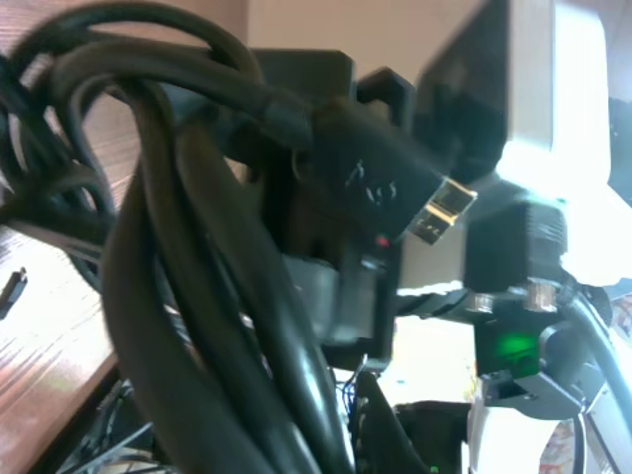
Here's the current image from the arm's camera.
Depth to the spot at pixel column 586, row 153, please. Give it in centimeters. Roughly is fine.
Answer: 8 cm or so.
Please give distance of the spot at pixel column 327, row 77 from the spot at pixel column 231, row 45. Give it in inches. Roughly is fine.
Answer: Somewhere around 1 in.
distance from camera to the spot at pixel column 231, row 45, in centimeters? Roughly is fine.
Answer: Looks like 12 cm.
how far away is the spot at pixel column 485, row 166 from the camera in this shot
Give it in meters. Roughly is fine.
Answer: The spot at pixel column 485, row 166 sits about 0.09 m away.
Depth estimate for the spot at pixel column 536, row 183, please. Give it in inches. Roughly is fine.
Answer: 3 in, roughly.
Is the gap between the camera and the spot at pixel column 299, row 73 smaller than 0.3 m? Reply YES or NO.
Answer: YES
